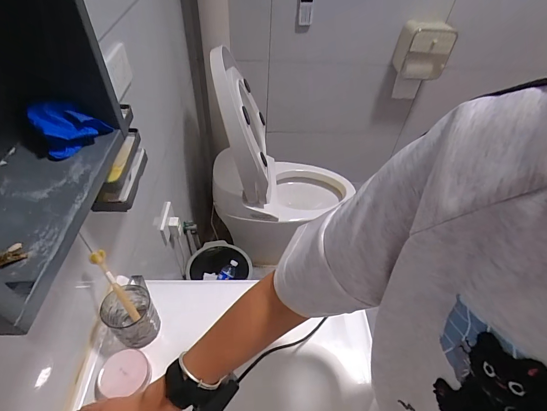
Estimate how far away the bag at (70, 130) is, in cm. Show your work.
Endpoints: (48, 157), (106, 123)
Actual size ≈ 7.4 cm
Size in the image = sqrt((106 - 48)^2 + (157 - 123)^2) = 67 px
Focal length ≈ 310 px
Distance from the camera = focal length * actual size / size in the image = 310 * 7.4 / 67 = 34.2 cm
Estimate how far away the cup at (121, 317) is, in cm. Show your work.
Endpoints: (121, 286), (146, 345)
Actual size ≈ 11.2 cm
Size in the image = sqrt((146 - 121)^2 + (345 - 286)^2) = 64 px
Distance from the camera = focal length * actual size / size in the image = 310 * 11.2 / 64 = 54.2 cm
